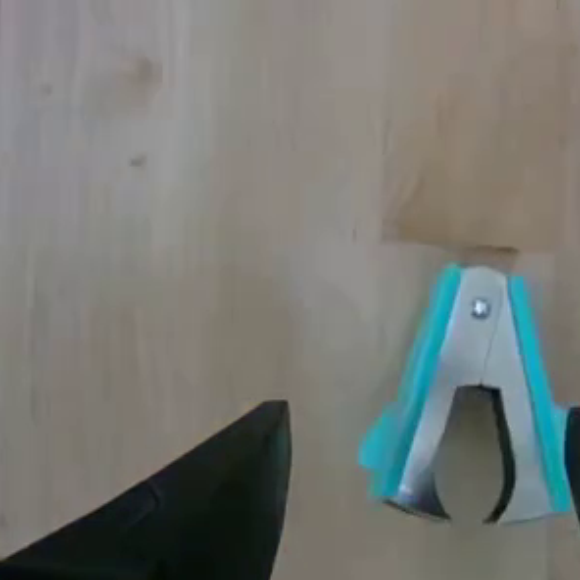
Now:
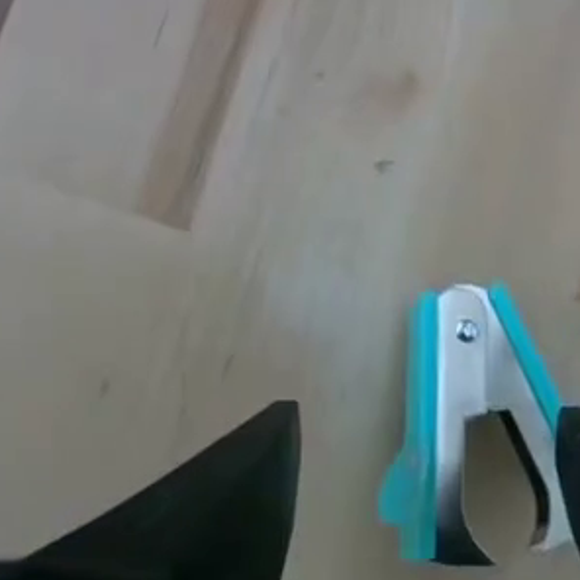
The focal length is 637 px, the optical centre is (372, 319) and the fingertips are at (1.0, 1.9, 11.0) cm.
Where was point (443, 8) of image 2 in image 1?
out of view
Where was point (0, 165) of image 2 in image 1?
out of view
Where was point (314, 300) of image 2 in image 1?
[104, 309]
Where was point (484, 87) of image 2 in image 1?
[227, 51]
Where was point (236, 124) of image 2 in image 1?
out of view
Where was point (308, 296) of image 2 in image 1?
[97, 307]
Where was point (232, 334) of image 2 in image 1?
[30, 361]
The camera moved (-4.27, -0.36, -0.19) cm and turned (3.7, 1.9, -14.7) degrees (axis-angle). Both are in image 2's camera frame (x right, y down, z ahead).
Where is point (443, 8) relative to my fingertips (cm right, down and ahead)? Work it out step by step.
In image 1: out of view, so can't triangulate
Estimated depth: about 12.8 cm
Right of the camera = (x - centre x) * depth / focal length = (443 - 372) * 12.8 / 637 = 1.4 cm
Down from the camera = (y - centre y) * depth / focal length = (8 - 319) * 12.8 / 637 = -6.2 cm
From the fingertips = (right, down, depth) - fingertips = (1.4, -6.2, 12.8) - (1.0, 1.9, 11.0) = (0.4, -8.1, 1.8) cm
Is that point where the fingertips would close? no
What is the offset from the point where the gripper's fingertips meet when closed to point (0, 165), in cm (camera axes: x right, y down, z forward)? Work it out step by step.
In image 1: out of view, so can't triangulate
Estimated depth: about 10.7 cm
Right of the camera = (x - centre x) * depth / focal length = (0 - 372) * 10.7 / 637 = -6.2 cm
Down from the camera = (y - centre y) * depth / focal length = (165 - 319) * 10.7 / 637 = -2.6 cm
From the fingertips = (right, down, depth) - fingertips = (-6.2, -2.6, 10.7) - (1.0, 1.9, 11.0) = (-7.2, -4.5, -0.3) cm
Is that point where the fingertips would close? no
